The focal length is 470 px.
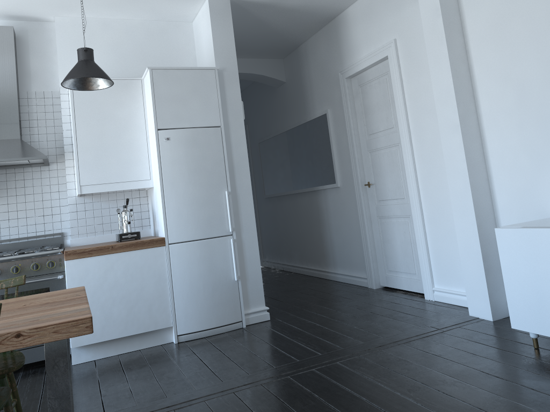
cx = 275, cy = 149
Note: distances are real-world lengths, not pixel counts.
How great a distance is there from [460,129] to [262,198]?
4726 millimetres

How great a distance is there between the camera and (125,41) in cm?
483

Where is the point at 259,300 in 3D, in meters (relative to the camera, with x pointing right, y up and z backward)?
(-0.14, -1.38, -4.33)

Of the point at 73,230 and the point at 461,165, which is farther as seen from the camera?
the point at 73,230

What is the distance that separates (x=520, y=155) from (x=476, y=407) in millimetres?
1856

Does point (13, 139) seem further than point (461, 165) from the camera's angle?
Yes

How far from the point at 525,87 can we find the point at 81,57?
3279 millimetres

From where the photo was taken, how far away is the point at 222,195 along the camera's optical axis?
4.26 meters

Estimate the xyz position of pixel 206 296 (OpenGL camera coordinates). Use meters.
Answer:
(-0.59, -1.26, -4.05)

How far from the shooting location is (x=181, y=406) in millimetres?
2625

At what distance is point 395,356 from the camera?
9.84ft

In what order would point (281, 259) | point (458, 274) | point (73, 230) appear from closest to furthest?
point (458, 274), point (73, 230), point (281, 259)

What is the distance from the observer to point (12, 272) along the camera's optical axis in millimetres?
3682

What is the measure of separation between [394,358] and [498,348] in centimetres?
64

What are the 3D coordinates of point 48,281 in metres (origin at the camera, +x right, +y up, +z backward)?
(-1.81, -1.05, -3.78)

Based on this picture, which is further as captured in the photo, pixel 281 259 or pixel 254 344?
pixel 281 259

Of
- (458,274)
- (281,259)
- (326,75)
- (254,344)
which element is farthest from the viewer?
(281,259)

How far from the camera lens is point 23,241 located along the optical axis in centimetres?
431

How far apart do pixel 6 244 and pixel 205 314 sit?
6.30 ft

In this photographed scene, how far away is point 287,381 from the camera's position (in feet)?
9.19

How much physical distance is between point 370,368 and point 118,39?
3799 millimetres

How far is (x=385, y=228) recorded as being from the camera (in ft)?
16.4

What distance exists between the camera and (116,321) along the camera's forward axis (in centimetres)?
377
